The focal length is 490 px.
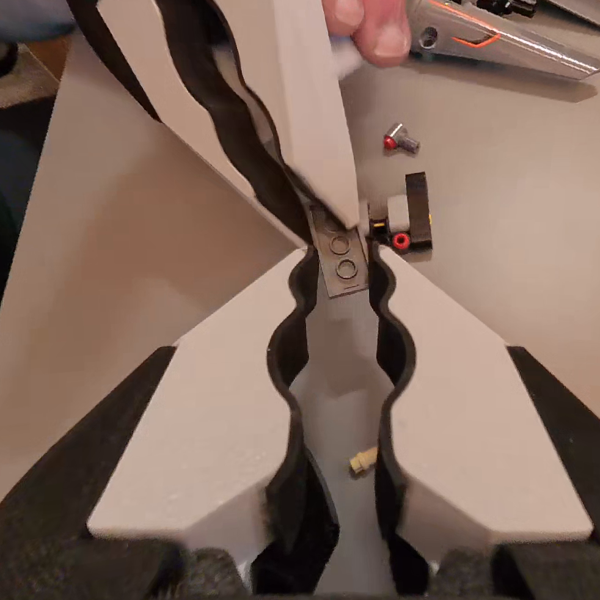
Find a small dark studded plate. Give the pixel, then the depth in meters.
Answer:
[344,269], 0.152 meters

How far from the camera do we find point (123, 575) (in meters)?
0.060

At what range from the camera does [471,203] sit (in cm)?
19.3

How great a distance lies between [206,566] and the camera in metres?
0.060

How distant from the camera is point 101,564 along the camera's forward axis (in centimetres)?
6.2

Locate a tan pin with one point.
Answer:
[363,462]

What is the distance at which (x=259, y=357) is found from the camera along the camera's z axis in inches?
3.62

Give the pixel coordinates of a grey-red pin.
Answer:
(402,141)

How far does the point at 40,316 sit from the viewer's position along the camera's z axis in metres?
0.241

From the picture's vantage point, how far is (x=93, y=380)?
216 millimetres

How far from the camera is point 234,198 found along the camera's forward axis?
23.3 centimetres
